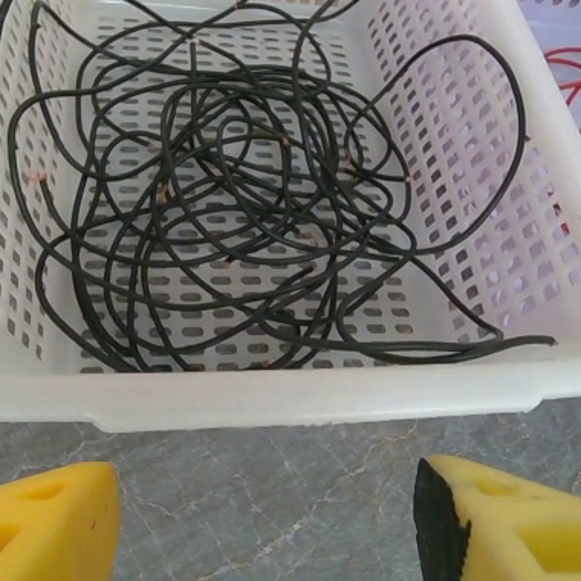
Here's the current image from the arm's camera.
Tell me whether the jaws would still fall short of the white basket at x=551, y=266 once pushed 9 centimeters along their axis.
yes
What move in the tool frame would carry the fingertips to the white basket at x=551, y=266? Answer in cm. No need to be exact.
12 centimeters to the right / 4 centimeters down / 16 centimeters forward
